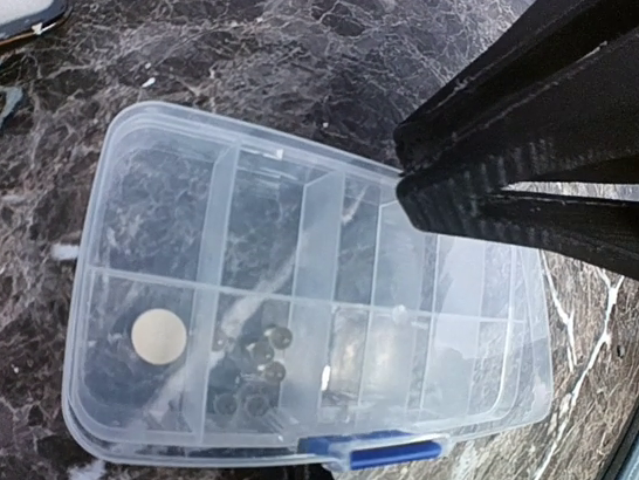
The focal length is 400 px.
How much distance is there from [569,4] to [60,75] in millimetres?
115

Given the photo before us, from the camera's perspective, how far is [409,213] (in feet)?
0.273

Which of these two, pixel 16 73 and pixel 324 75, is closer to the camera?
pixel 16 73

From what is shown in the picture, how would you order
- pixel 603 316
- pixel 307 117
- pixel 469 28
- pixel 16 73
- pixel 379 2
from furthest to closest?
pixel 603 316
pixel 469 28
pixel 379 2
pixel 307 117
pixel 16 73

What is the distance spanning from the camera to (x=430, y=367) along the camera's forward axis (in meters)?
0.121

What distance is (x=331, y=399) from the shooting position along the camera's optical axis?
0.338 feet

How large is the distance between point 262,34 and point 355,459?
113mm

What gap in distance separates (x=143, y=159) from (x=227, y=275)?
3.4 cm

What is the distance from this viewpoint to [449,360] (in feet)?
0.411

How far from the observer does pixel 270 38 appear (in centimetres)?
10.7

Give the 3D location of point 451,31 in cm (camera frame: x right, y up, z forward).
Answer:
(5.7, 8.9, 15.0)

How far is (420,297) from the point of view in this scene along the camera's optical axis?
0.121 meters

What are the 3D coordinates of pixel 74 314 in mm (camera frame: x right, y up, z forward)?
(-54, -16, 76)

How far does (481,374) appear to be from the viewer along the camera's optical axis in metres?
0.133

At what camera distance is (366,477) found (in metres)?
0.108

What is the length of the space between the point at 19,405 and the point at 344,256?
0.091 metres

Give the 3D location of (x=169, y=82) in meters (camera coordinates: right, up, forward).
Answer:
(-0.038, 0.040, 0.092)

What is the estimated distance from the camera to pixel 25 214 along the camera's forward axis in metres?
0.072

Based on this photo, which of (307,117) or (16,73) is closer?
(16,73)

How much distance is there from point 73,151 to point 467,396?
142 millimetres

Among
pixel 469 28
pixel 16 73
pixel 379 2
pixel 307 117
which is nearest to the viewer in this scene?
pixel 16 73

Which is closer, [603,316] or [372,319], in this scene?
[372,319]

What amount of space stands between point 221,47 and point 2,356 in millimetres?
96
